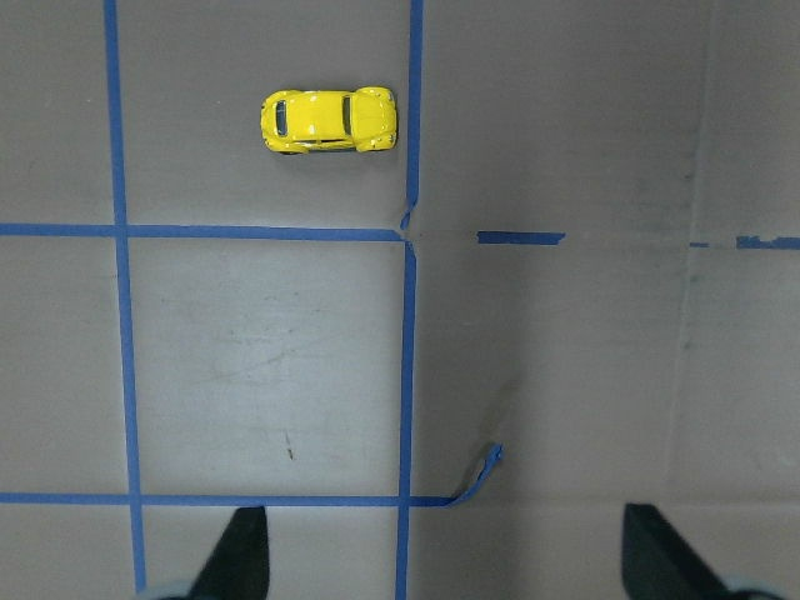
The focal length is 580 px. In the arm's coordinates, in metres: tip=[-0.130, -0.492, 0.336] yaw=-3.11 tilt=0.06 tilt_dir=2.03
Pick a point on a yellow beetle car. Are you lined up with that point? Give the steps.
Yellow beetle car: pixel (301, 121)
Spot straight below the gripper: (408, 307)
Error right in the picture ≈ -0.078 m
Error up in the picture ≈ 0.149 m
Picture right, in the arm's axes = (cos(yaw), sin(yaw)) = (cos(-3.11), sin(-3.11)) = (-1.000, -0.032)
Picture up, in the arm's axes = (-sin(yaw), cos(yaw)) = (0.032, -1.000)
Move = error right * picture right + error up * picture up = -0.078 * (-1.000, -0.032) + 0.149 * (0.032, -1.000) = (0.083, -0.147) m
Goal = tip + move = (-0.130, -0.492) + (0.083, -0.147) = (-0.047, -0.639) m
Length of the move = sqrt(0.083^2 + (-0.147)^2) = 0.169 m
Lined up (within 0.02 m)? 0.169 >= 0.02, so no
